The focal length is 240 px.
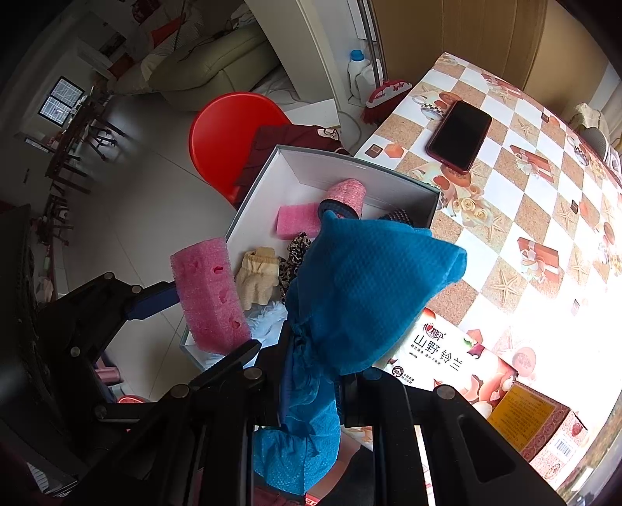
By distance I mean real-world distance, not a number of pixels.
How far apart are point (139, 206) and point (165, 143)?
522mm

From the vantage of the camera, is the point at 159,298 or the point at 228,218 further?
the point at 228,218

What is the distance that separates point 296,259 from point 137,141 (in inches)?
94.78

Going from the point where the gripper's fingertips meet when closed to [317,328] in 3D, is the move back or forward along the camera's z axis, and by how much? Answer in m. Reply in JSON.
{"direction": "back", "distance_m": 0.052}

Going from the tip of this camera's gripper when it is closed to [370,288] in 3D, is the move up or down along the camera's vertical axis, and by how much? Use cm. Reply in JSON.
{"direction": "up", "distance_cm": 3.1}

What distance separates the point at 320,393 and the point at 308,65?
114.4cm

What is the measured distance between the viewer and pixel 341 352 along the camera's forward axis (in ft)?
0.24

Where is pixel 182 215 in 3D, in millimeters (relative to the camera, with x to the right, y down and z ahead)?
(-735, -280, 1179)

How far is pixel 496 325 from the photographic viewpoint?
0.799ft

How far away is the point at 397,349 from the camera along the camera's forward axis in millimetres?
223

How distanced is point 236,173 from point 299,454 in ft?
2.41

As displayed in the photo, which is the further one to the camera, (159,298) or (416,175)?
(416,175)

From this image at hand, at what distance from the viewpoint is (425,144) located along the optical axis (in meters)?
0.31

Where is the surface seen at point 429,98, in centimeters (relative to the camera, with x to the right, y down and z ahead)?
(21.1, -30.4, 32.0)

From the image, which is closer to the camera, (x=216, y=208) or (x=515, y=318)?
(x=515, y=318)

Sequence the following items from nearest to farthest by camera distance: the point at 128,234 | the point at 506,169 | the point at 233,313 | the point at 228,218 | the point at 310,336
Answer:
the point at 310,336 < the point at 233,313 < the point at 506,169 < the point at 228,218 < the point at 128,234

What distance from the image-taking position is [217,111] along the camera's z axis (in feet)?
1.71

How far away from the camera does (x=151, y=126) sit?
61.03 inches

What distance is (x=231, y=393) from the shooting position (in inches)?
2.61

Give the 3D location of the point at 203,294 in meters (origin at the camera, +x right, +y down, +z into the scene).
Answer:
(-0.062, 0.016, 0.125)

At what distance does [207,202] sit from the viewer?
113.5 centimetres

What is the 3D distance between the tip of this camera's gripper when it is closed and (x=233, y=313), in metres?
0.05

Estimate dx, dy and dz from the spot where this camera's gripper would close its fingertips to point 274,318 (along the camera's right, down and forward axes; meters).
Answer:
(-0.049, 0.028, 0.156)

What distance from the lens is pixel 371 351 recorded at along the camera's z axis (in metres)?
0.06

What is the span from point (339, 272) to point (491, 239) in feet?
1.03

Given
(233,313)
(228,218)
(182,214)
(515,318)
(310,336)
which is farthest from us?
(182,214)

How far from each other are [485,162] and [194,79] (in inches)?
49.69
